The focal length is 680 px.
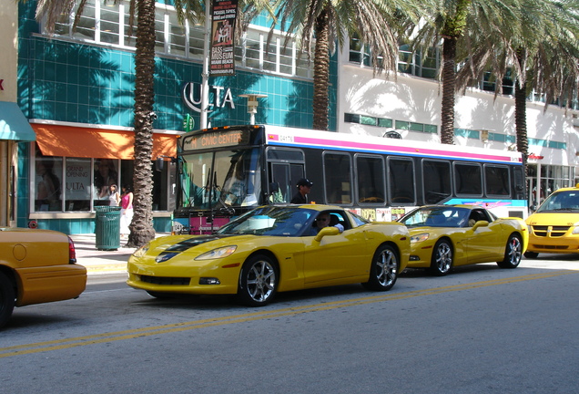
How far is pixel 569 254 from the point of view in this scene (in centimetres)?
1964

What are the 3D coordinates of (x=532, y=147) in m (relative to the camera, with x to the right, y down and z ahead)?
(15.90, -3.25, 44.25)

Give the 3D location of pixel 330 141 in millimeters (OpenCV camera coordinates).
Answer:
(973, -1294, 15859)

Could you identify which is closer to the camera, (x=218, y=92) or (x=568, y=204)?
(x=568, y=204)

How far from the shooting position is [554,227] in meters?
17.3

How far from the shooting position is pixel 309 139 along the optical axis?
15273 millimetres

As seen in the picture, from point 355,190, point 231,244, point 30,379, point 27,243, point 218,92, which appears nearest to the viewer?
point 30,379

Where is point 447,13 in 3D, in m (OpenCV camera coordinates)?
(6.21, -7.21, 26.55)

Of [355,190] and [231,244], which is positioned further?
[355,190]

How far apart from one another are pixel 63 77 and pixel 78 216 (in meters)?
4.79

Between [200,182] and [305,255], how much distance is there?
5.57 m

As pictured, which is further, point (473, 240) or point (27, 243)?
point (473, 240)

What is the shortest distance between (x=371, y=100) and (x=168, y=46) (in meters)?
11.5

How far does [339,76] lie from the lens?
3212cm

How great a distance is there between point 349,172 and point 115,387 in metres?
11.6

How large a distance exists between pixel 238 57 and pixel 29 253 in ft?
73.1

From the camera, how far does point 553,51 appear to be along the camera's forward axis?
107 ft

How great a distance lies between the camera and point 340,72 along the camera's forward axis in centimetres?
3212

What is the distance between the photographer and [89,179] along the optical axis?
948 inches

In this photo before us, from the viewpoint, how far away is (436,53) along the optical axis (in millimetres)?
37406

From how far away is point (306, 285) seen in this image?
9.66 metres

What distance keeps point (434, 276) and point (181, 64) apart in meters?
16.3

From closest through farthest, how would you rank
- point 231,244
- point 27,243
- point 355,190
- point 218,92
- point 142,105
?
point 27,243
point 231,244
point 355,190
point 142,105
point 218,92
